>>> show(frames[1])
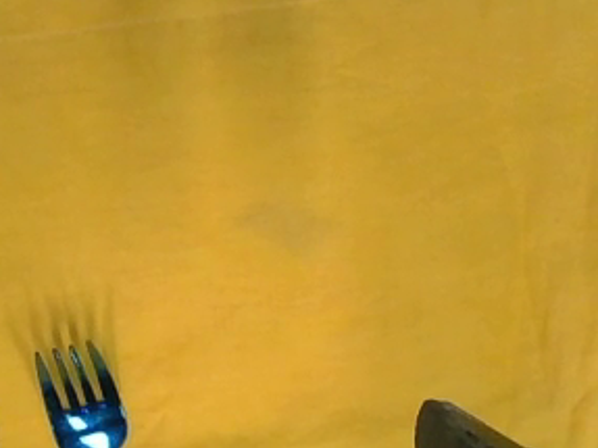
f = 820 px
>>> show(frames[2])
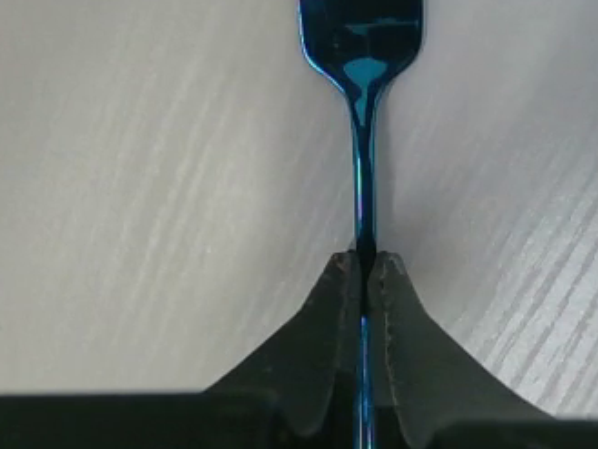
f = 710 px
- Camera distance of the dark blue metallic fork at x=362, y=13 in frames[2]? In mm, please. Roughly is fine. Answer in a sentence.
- The dark blue metallic fork at x=362, y=13 in frames[2] has a depth from the camera of 124 mm.
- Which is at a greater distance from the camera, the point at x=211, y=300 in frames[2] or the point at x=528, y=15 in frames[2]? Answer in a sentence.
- For the point at x=211, y=300 in frames[2] versus the point at x=528, y=15 in frames[2], the deeper object is the point at x=211, y=300 in frames[2].
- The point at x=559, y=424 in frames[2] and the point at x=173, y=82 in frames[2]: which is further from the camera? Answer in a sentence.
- Of the point at x=559, y=424 in frames[2] and the point at x=173, y=82 in frames[2], the one farther from the camera is the point at x=173, y=82 in frames[2].
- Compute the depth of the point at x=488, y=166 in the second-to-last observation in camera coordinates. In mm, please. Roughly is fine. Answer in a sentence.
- Along the camera's viewing axis, the point at x=488, y=166 in the second-to-last observation is 268 mm out.
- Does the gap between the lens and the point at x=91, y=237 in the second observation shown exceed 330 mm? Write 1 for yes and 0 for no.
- 0
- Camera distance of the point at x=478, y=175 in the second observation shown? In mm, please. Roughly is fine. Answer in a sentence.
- The camera sees the point at x=478, y=175 in the second observation shown at a depth of 134 mm.
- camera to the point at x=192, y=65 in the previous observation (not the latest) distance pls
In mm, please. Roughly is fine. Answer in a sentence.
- The depth at the point at x=192, y=65 in the previous observation (not the latest) is 228 mm.
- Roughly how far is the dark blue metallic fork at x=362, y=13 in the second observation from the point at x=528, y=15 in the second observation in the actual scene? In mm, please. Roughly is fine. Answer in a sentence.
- The direct distance between the dark blue metallic fork at x=362, y=13 in the second observation and the point at x=528, y=15 in the second observation works out to 30 mm.
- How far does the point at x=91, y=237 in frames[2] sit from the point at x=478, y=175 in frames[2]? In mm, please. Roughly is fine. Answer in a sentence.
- As the crow flies, the point at x=478, y=175 in frames[2] to the point at x=91, y=237 in frames[2] is 79 mm.
